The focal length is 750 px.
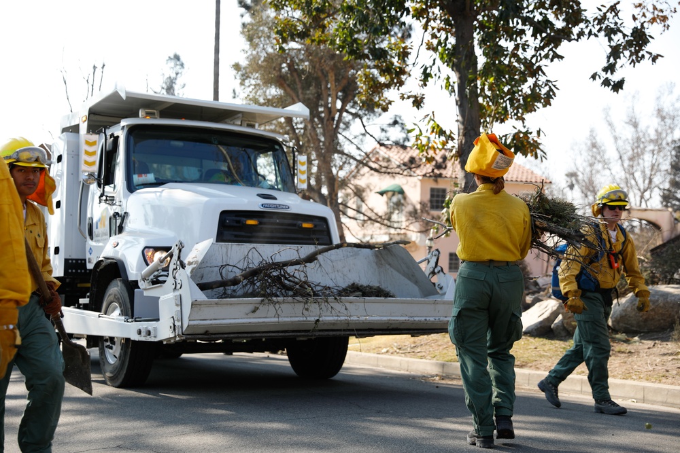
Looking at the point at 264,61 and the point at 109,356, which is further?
the point at 264,61

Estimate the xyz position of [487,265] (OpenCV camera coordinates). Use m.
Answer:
(0.98, 0.26, 5.00)

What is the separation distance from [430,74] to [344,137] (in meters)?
11.9

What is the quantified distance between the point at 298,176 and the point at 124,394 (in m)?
3.28

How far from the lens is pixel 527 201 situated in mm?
5770

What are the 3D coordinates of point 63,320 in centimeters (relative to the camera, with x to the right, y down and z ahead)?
(-307, 104, 834)

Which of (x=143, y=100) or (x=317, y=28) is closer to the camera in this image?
(x=143, y=100)

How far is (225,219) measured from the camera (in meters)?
7.19

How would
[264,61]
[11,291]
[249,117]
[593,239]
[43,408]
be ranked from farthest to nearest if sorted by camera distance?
[264,61] > [249,117] > [593,239] > [43,408] > [11,291]

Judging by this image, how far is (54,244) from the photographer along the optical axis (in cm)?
903

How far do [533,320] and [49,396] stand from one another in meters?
8.37

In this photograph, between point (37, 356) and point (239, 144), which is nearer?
point (37, 356)

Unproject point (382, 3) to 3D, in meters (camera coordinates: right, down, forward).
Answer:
(0.61, -3.23, 10.82)

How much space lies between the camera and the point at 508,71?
34.5 feet

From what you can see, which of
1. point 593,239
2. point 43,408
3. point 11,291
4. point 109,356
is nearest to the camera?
point 11,291

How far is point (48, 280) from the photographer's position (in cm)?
399

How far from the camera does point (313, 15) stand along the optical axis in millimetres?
12148

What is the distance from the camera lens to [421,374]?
9.73m

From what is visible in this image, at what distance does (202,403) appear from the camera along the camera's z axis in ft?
22.0

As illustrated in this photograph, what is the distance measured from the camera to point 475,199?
5.07 m

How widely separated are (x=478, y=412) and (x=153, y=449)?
2.15 metres

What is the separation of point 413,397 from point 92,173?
412cm

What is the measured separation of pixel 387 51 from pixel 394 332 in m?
6.44
